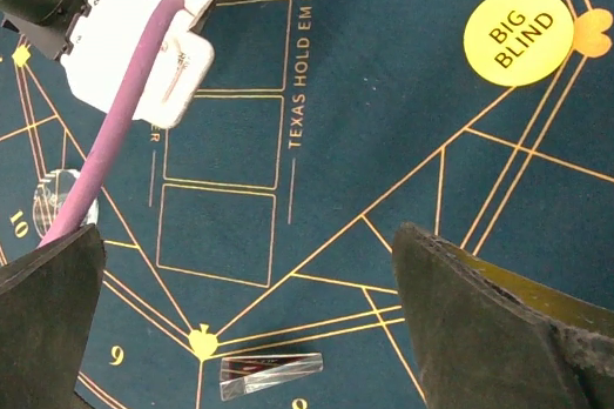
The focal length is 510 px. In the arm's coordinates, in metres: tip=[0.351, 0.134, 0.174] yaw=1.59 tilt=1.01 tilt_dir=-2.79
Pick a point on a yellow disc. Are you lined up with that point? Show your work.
Yellow disc: pixel (519, 27)
Going straight down, the gripper lands at: (380, 215)
Offset right in the picture ~ 0.074 m
Offset up in the picture ~ 0.097 m
Picture right, in the arm's axes = (cos(yaw), sin(yaw)) = (cos(1.59), sin(1.59)) = (-0.019, 1.000)
Picture up, in the arm's axes = (-sin(yaw), cos(yaw)) = (-1.000, -0.019)
Move = offset right * picture right + offset up * picture up = 0.074 * (-0.019, 1.000) + 0.097 * (-1.000, -0.019) = (-0.098, 0.072) m
Goal = tip + move = (0.351, 0.134) + (-0.098, 0.072) = (0.253, 0.206) m
Distance to move = sqrt((-0.098)**2 + 0.072**2) = 0.122 m
Lined up (within 0.02 m)? 0.122 >= 0.02, so no
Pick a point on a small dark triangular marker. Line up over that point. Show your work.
Small dark triangular marker: pixel (252, 374)
Going straight down, the gripper lands at: (380, 215)
Offset right in the picture ~ -0.062 m
Offset up in the picture ~ -0.088 m
Picture right, in the arm's axes = (cos(yaw), sin(yaw)) = (cos(1.59), sin(1.59)) = (-0.019, 1.000)
Picture up, in the arm's axes = (-sin(yaw), cos(yaw)) = (-1.000, -0.019)
Move = offset right * picture right + offset up * picture up = -0.062 * (-0.019, 1.000) + (-0.088) * (-1.000, -0.019) = (0.089, -0.060) m
Goal = tip + move = (0.351, 0.134) + (0.089, -0.060) = (0.440, 0.074) m
Distance to move = sqrt(0.089**2 + (-0.060)**2) = 0.107 m
Lined up before the move (within 0.02 m)? 0.107 >= 0.02, so no
